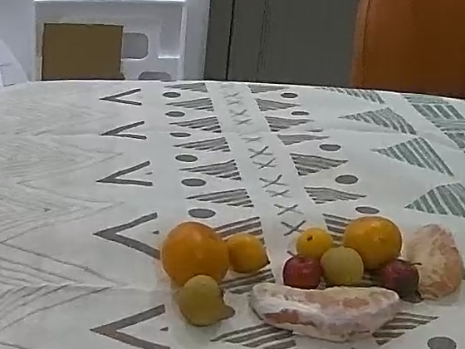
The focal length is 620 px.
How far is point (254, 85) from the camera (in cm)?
66.9
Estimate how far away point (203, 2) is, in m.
1.760
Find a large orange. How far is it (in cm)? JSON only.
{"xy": [190, 250], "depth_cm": 35.4}
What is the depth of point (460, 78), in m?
0.972
